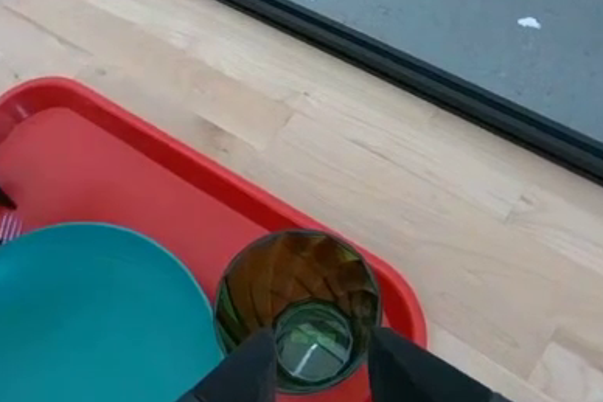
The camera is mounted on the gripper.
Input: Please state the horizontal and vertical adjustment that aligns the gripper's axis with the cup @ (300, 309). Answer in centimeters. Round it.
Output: right by 1cm, down by 10cm
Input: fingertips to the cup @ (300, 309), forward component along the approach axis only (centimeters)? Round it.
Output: 22cm
